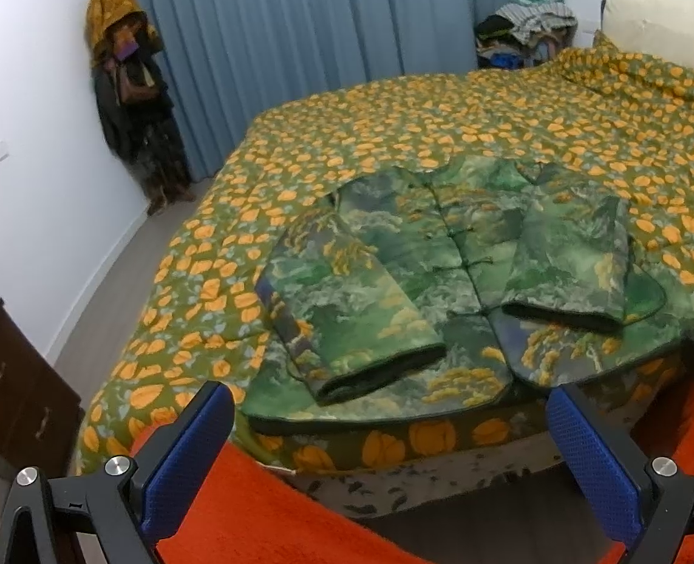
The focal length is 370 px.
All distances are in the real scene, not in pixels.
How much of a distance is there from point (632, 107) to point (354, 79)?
190.9 cm

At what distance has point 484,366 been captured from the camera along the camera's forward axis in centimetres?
35.1

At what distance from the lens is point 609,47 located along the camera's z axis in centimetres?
130.4

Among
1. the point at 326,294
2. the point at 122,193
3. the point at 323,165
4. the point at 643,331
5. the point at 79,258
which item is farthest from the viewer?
the point at 122,193

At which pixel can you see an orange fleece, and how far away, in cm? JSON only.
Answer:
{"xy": [331, 545], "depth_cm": 23.8}

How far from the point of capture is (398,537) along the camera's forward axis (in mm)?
646

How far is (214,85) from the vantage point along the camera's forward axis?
7.786 ft

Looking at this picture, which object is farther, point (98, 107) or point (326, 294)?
point (98, 107)

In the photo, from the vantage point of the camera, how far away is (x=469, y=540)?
1.972ft

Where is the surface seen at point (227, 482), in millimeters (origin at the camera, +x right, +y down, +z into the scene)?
(-108, 173, 282)

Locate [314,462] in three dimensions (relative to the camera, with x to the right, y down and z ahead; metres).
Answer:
(-0.038, 0.189, 0.363)

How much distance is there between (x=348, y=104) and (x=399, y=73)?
1146mm

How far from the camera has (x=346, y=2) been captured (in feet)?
6.675

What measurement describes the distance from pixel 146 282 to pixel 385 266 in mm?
1738

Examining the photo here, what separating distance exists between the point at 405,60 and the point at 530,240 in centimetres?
236.5

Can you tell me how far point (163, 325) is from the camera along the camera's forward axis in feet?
2.022

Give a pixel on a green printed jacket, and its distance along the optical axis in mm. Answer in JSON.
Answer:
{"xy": [453, 278], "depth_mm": 484}

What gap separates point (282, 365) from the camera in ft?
1.389

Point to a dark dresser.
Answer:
(3, 393)

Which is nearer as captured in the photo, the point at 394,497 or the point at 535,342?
the point at 535,342
